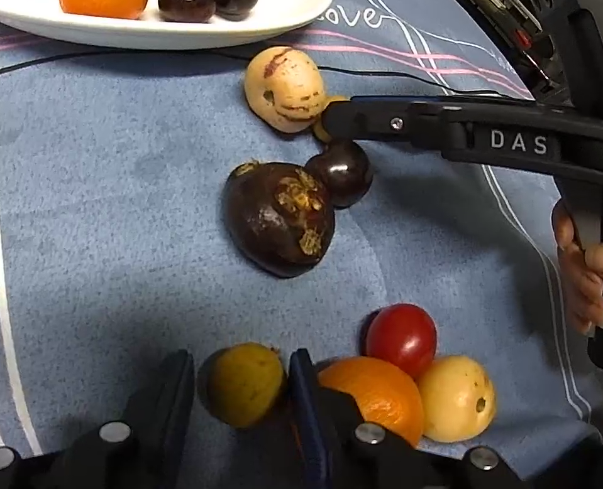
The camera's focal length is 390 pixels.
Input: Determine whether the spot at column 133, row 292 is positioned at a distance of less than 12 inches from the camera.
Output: Yes
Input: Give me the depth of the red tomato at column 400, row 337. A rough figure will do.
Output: Approximately 14 centimeters
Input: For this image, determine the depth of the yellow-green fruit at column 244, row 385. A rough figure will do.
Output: Approximately 11 centimeters
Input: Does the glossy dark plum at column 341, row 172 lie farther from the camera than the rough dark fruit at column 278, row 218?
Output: Yes
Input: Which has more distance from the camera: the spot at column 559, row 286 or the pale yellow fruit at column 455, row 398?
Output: The spot at column 559, row 286
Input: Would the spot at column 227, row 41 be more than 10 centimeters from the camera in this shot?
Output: Yes
